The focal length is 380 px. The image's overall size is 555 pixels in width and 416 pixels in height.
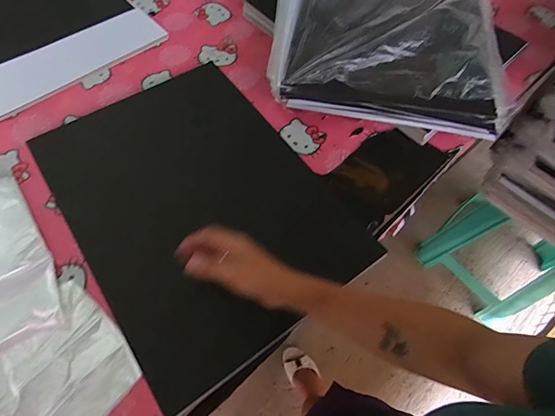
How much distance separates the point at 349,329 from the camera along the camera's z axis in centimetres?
46.3

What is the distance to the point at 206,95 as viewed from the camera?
761mm

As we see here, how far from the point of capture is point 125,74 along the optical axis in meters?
0.77

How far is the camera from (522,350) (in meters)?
0.41

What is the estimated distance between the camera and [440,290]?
5.165 ft

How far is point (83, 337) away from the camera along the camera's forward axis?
21.03 inches

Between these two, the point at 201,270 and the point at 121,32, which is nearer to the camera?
the point at 201,270

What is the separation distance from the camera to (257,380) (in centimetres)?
136.4

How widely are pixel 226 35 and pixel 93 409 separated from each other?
757 mm

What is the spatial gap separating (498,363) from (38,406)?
0.54 metres

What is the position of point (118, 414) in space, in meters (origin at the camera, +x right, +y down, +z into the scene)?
(-0.202, 0.259, 0.495)

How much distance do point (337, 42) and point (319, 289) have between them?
0.53m

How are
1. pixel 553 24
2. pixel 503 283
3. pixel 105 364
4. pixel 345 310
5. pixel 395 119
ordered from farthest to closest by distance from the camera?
1. pixel 503 283
2. pixel 553 24
3. pixel 395 119
4. pixel 105 364
5. pixel 345 310

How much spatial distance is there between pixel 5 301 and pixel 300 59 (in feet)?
2.06

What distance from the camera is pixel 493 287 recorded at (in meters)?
1.69

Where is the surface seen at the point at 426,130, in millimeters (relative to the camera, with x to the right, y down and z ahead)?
(280, -148, 734)

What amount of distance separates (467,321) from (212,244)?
0.31 meters

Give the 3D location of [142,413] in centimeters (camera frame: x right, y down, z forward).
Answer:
(-17.2, 25.8, 49.8)

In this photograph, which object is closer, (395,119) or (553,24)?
(395,119)

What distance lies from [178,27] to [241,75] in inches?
8.22

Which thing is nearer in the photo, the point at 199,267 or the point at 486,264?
the point at 199,267

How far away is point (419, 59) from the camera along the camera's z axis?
75.5cm

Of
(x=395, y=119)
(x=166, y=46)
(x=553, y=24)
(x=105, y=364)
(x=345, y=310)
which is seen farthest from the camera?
(x=553, y=24)
